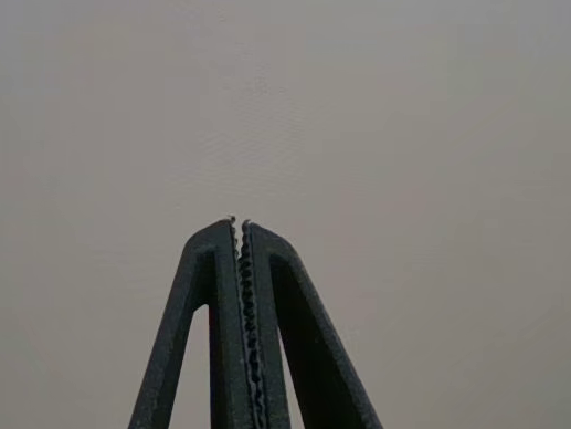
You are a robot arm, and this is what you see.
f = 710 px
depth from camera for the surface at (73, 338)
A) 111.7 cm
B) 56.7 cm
B
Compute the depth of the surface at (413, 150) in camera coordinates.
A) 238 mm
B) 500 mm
B
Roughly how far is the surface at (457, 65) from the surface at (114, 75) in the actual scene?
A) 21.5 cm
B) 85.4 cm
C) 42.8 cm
A
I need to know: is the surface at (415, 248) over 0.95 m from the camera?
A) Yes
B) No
B
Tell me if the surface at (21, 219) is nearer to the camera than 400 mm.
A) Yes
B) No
B
